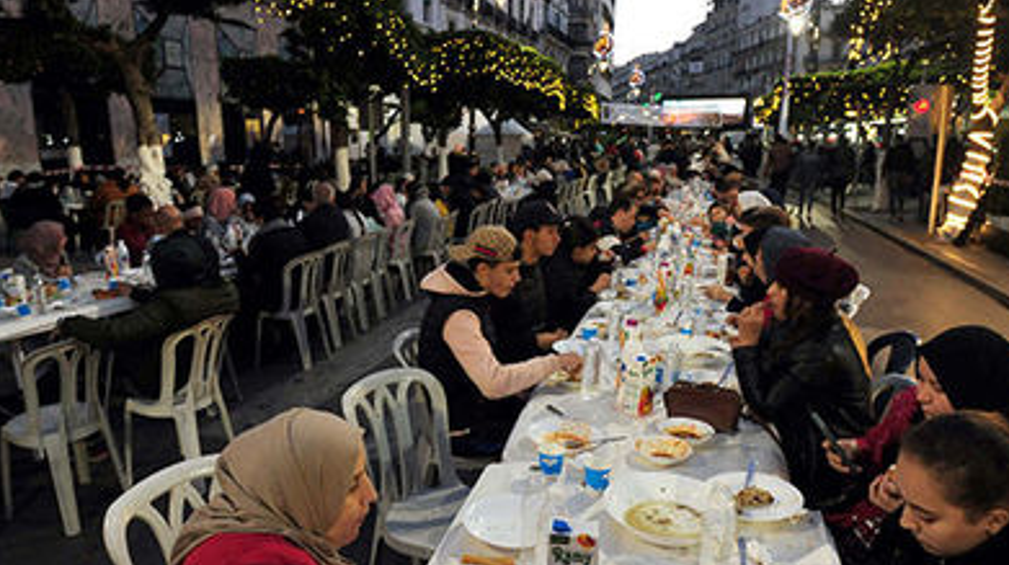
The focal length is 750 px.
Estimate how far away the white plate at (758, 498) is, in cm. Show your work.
Opposite edges: (707, 481), (808, 511)
True size ≈ 36.4 cm
Size in pixels = √((808 - 707)² + (511 - 481)²) = 105 px
Distance from the camera = focal length × true size / size in pixels = 750 × 36.4 / 105 = 260.0 cm
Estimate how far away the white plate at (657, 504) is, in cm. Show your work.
Opposite edges: (605, 505), (706, 505)
True size ≈ 35.3 cm
Size in pixels = 706 - 605 = 101 px
Distance from the camera = focal length × true size / size in pixels = 750 × 35.3 / 101 = 262.1 cm
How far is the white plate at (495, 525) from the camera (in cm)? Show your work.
Opposite edges: (459, 518), (537, 518)
True size ≈ 25.8 cm
Size in pixels = 537 - 459 = 78 px
Distance from the camera = focal length × true size / size in pixels = 750 × 25.8 / 78 = 248.1 cm
